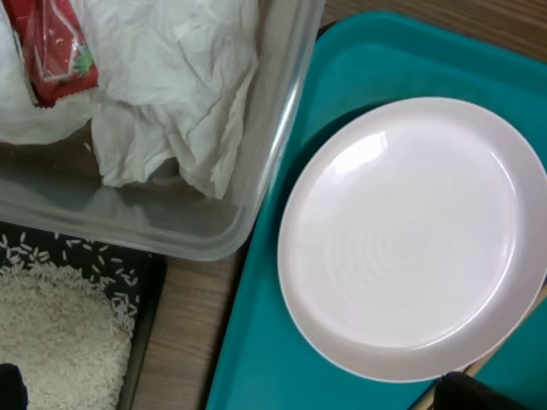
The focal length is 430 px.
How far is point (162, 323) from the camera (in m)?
0.288
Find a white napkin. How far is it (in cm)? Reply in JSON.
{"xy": [173, 50], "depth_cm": 22.7}
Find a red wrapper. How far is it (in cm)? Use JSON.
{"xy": [59, 62], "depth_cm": 21.7}
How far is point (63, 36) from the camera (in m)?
0.217
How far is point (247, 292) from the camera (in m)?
0.282
